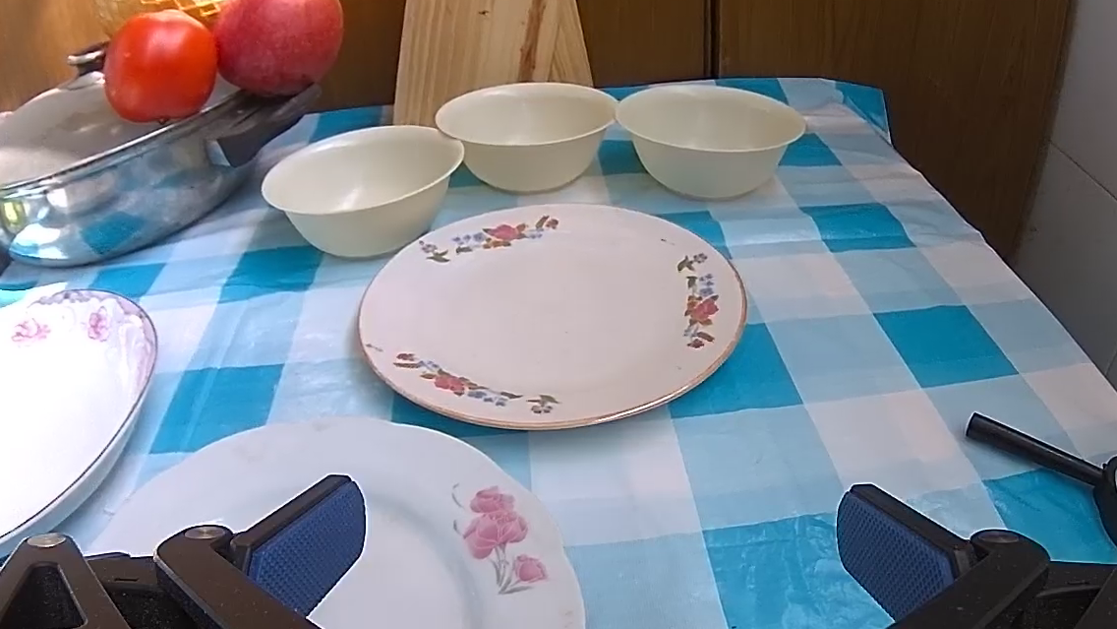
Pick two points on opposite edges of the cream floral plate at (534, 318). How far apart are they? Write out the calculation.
Physical size ≈ 17.1 cm
Edges: (359, 322), (745, 312)
Size in pixels = √((745 - 359)² + (322 - 312)²) = 386 px
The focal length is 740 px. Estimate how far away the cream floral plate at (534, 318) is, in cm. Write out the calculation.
Distance from the camera = focal length · physical size / size in pixels = 740 · 17.1 / 386 = 32.8 cm
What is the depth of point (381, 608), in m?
0.209
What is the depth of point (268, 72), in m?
0.385
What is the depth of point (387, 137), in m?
0.430
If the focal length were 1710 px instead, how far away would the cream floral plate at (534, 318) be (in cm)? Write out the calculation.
Distance from the camera = focal length · physical size / size in pixels = 1710 · 17.1 / 386 = 75.8 cm
